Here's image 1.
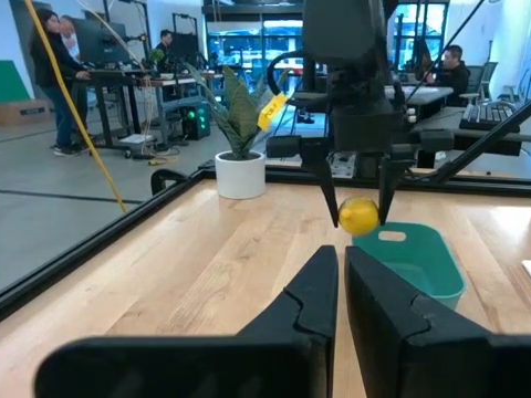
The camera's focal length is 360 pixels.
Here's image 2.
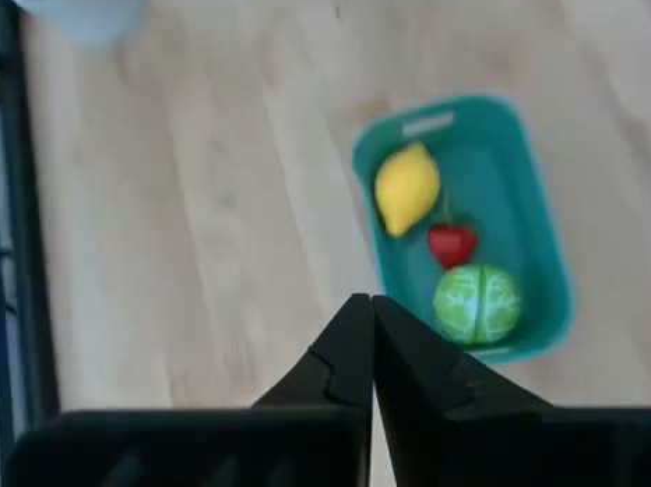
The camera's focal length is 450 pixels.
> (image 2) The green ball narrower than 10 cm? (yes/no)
Yes.
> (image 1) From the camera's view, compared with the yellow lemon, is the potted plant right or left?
Left.
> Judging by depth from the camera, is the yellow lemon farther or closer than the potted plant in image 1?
Closer.
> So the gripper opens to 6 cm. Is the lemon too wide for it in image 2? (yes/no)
No.
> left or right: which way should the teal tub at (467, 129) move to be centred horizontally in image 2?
Left.
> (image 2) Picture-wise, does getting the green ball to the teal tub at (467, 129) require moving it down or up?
Up.
